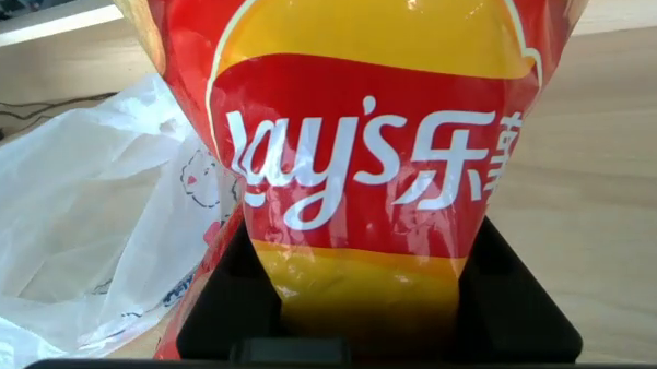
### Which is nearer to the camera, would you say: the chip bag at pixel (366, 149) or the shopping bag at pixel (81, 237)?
The chip bag at pixel (366, 149) and the shopping bag at pixel (81, 237) differ in depth, and the closer of them is the chip bag.

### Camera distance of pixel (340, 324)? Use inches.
In camera coordinates, pixel (340, 324) has a depth of 2.9 in.

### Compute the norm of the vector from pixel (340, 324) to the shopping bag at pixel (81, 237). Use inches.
From pixel (340, 324) to the shopping bag at pixel (81, 237) it is 16.3 in.

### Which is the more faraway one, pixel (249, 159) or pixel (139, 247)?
Seen from the camera, of pixel (249, 159) and pixel (139, 247) the further one is pixel (139, 247).

